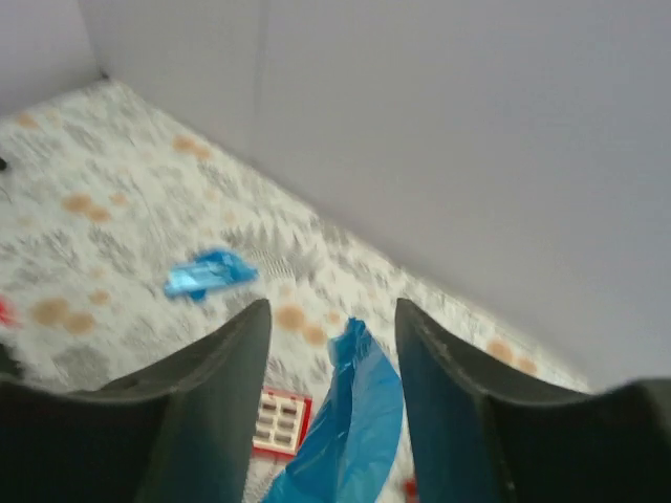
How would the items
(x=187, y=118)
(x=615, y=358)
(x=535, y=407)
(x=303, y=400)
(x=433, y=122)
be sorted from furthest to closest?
(x=187, y=118) → (x=615, y=358) → (x=433, y=122) → (x=303, y=400) → (x=535, y=407)

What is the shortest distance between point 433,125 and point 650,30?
21.3 cm

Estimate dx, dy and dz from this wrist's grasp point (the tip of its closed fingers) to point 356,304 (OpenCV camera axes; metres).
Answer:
(0.031, 0.048, 0.424)

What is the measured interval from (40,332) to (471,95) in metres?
0.56

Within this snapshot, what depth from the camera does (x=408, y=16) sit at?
1.432ft

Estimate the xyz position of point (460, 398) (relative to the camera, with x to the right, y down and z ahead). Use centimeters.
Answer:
(2.1, 2.4, 7.0)

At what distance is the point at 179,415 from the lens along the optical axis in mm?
63

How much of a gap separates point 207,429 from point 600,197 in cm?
48.0

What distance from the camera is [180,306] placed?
52.5 centimetres

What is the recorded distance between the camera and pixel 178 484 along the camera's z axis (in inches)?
2.64

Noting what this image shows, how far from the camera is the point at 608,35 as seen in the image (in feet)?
1.17

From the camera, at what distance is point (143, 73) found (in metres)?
0.75

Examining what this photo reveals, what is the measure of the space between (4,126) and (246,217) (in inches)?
17.43

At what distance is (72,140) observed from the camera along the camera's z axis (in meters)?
0.68

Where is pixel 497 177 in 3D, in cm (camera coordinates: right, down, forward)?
(19.1, -9.3, 48.6)

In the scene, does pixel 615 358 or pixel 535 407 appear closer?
pixel 535 407

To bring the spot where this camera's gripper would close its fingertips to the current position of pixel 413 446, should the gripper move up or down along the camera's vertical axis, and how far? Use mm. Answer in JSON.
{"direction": "down", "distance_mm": 33}

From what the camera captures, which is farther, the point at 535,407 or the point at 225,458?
the point at 225,458

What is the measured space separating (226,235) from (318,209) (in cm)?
15.4

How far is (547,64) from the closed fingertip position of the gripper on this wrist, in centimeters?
37.8

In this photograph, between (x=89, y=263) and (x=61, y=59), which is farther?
(x=61, y=59)

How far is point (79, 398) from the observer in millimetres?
42

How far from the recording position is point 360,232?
2.145ft

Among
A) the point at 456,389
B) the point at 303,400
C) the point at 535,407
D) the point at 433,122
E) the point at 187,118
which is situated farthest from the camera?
the point at 187,118

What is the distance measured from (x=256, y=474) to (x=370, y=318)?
0.781ft

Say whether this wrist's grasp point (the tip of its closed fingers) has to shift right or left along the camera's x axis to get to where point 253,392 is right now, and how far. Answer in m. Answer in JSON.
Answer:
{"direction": "left", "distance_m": 0.022}

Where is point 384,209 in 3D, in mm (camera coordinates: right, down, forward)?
(71, -70, 610)
